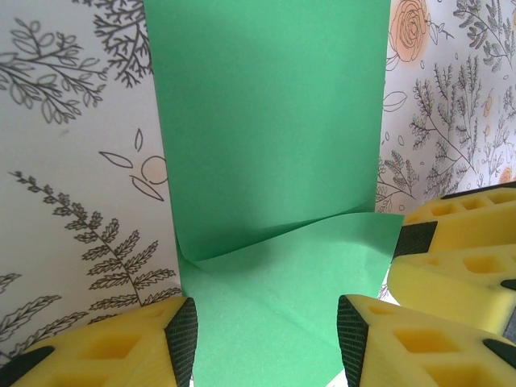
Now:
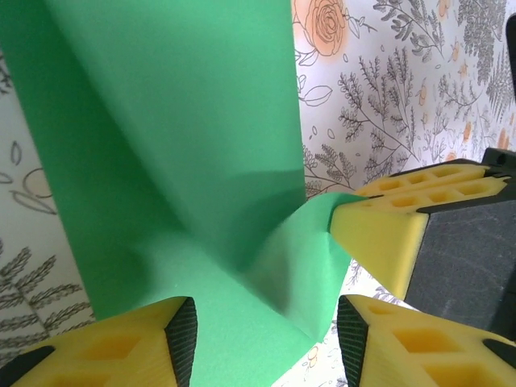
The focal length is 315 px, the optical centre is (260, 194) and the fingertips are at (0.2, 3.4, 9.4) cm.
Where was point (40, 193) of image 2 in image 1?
[153, 180]
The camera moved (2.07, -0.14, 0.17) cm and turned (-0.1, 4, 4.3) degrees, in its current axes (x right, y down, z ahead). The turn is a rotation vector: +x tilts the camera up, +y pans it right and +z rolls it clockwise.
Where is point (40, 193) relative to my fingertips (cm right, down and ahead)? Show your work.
Match in image 1: (153, 180)
Lens distortion: small
Corrected for the turn = (153, 180) rotated by (0.1, -4, -4.3) degrees = (127, 188)
Shift in x = 127 - 40 = 87 px
Pixels from centre = 127 - 260 = -133 px
Depth = (focal length · move right - pixels from centre · move ahead) / shift = (315 · 2.07 - (-133) · 0.17) / 87 = (652.05 - (-22.61)) / 87 = 674.66 / 87 = 7.8 cm
Right of the camera = (x - centre x) · depth / focal length = (40 - 260) · 7.8 / 315 = -5.4 cm
Down from the camera = (y - centre y) · depth / focal length = (193 - 194) · 7.8 / 315 = 0.0 cm
Offset = (right, down, depth) - fingertips = (-5.4, 0.0, 7.8) - (0.2, 3.4, 9.4) = (-5.6, -3.4, -1.6) cm
If I closed now, would that point be between the fingertips? no
